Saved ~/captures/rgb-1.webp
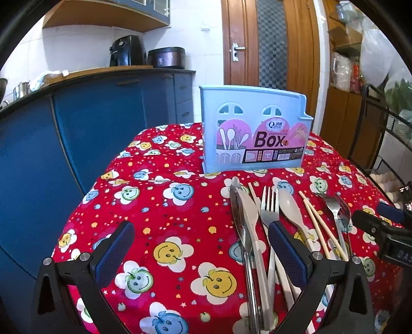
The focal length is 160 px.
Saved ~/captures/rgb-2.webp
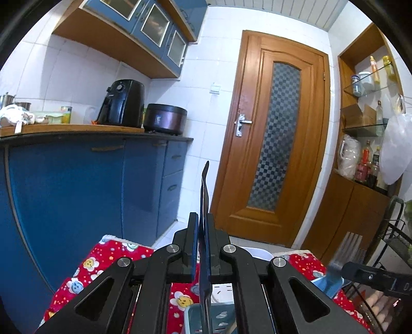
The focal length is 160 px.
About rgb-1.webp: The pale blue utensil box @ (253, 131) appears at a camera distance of 207 millimetres.
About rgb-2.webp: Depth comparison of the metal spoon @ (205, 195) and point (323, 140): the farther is point (323, 140).
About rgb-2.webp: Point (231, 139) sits 1211 millimetres from the camera.
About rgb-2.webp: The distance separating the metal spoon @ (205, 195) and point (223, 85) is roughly 1288 millimetres.
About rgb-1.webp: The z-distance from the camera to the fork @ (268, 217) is 165 millimetres.
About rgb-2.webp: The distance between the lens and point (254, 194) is 1258 millimetres.
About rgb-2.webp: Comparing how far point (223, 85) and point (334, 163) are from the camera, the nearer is point (334, 163).
